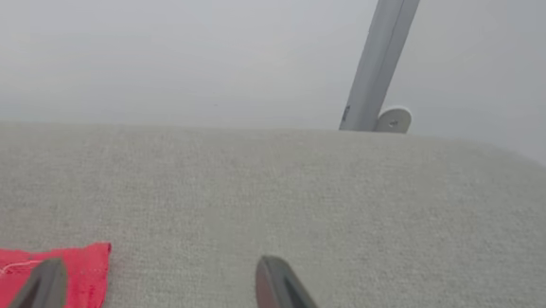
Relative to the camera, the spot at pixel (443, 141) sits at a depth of 455mm.
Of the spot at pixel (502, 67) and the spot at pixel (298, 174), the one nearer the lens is the spot at pixel (298, 174).
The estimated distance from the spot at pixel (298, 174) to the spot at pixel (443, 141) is 154mm.
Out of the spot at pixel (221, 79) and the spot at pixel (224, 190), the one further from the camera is the spot at pixel (221, 79).
